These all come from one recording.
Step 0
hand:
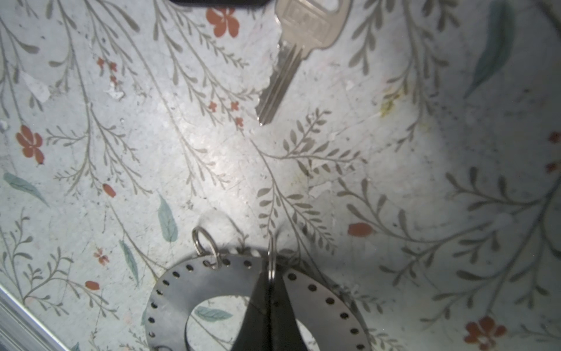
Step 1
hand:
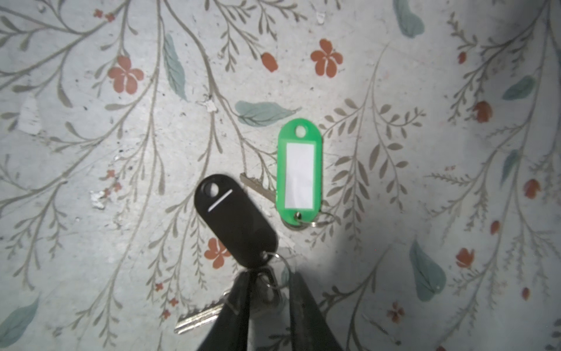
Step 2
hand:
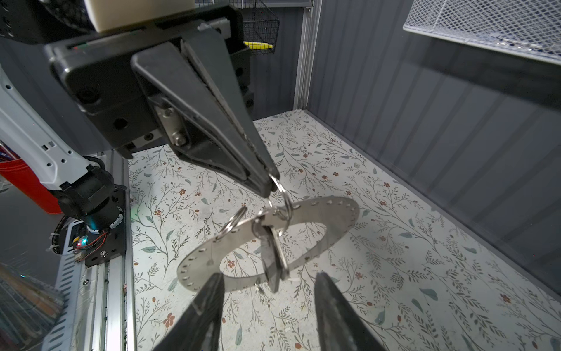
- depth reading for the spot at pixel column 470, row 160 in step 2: 46 centimetres
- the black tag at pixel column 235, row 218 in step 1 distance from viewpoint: 10 centimetres
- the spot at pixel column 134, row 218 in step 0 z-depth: 11 centimetres
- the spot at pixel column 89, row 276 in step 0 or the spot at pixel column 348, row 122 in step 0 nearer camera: The spot at pixel column 348, row 122 in step 0
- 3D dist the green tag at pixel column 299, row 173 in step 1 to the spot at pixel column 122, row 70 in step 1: 9 centimetres
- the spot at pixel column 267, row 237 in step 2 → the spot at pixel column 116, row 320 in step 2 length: 42 centimetres
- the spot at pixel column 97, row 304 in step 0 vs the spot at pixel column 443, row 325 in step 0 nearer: The spot at pixel column 443, row 325 in step 0
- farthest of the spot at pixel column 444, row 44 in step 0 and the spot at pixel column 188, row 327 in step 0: The spot at pixel column 188, row 327 in step 0
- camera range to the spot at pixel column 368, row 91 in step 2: 64 centimetres
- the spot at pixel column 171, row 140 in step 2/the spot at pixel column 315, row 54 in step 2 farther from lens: The spot at pixel column 315, row 54 in step 2
